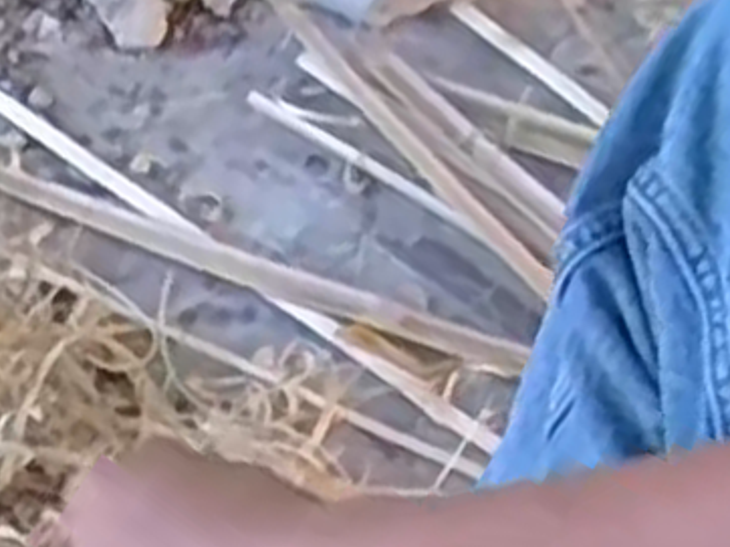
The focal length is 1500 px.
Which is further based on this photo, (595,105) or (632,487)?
(595,105)

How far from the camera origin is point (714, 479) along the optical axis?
0.407m

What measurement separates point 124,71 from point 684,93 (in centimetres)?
83.1

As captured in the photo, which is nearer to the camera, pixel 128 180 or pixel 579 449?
pixel 579 449

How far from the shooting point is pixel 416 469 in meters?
0.937

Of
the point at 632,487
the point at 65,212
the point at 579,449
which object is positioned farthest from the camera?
the point at 65,212

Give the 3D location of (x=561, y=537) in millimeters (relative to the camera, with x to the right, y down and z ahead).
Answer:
(53, 72, 409)

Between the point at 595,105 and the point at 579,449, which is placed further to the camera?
the point at 595,105

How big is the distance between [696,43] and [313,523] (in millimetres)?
208

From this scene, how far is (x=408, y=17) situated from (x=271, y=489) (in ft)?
2.860

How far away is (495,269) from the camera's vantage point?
108.3cm

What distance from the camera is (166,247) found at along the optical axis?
110.5cm

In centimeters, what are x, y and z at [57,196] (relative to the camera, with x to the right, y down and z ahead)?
(-23.8, -5.9, 114.5)

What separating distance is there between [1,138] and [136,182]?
0.411 feet

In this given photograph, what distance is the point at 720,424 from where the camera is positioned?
0.467 metres

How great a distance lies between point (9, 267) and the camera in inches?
41.69

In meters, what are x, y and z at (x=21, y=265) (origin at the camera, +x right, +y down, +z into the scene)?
(-0.242, -0.006, 1.043)

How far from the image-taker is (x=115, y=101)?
124.1 cm

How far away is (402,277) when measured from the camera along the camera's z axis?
42.75 inches

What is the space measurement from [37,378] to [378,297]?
0.249m

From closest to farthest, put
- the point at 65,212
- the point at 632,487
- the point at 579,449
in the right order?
the point at 632,487 < the point at 579,449 < the point at 65,212

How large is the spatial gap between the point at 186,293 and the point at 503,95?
1.003 ft

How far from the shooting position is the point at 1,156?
1159 mm
